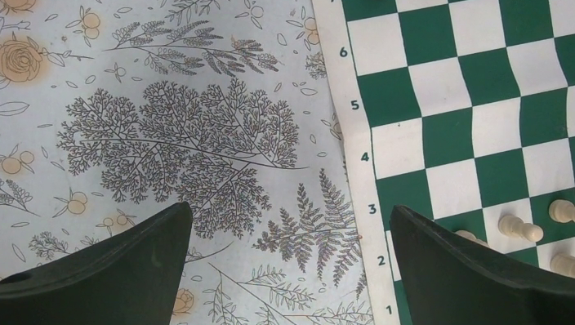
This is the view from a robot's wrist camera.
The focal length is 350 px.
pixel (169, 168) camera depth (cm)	23.5
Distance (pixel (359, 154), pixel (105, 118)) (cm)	17.0
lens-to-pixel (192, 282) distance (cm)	23.9
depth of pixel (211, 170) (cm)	23.7
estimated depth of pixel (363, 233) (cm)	24.3
